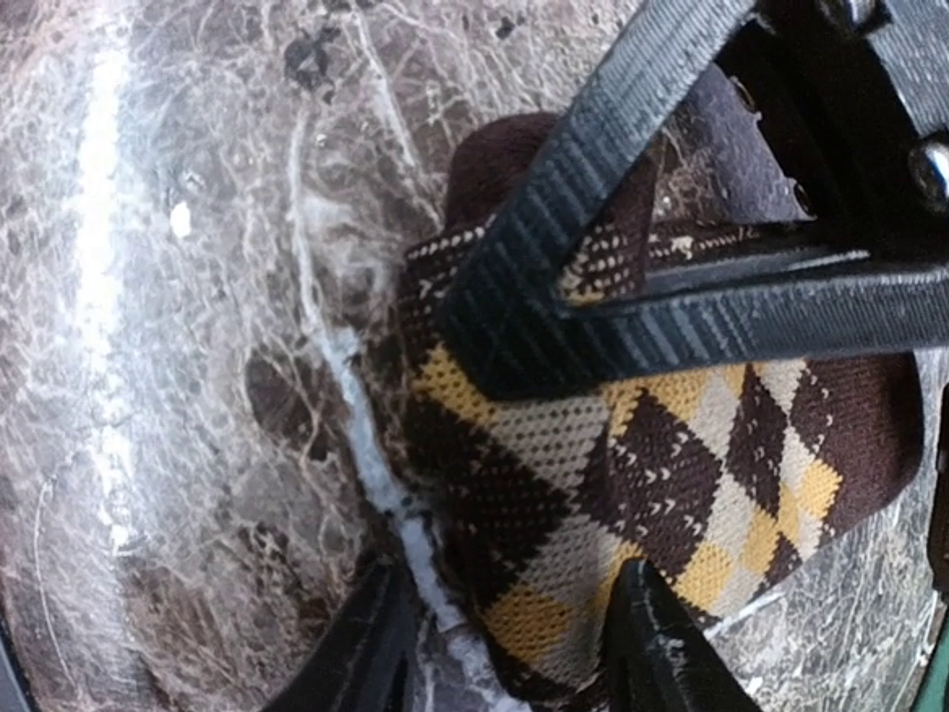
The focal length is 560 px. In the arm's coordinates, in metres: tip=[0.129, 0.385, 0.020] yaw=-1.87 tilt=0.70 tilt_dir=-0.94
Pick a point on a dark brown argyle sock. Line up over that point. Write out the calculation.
Dark brown argyle sock: pixel (649, 471)
Spot straight below the gripper: (506, 670)
Offset right in the picture: about 0.018 m
Offset up in the picture: about 0.038 m
Picture right, in the arm's axes = (cos(yaw), sin(yaw)) = (cos(-1.87), sin(-1.87)) = (-0.295, -0.956)
Picture up, in the arm's axes = (-sin(yaw), cos(yaw)) = (0.956, -0.295)
Move = offset right * picture right + offset up * picture up = 0.018 * (-0.295, -0.956) + 0.038 * (0.956, -0.295) = (0.031, -0.028) m
Goal = tip + move = (0.129, 0.385) + (0.031, -0.028) = (0.160, 0.357) m
Distance to move = sqrt(0.031^2 + (-0.028)^2) = 0.042 m
Already lined up (within 0.02 m)? 0.042 >= 0.02, so no
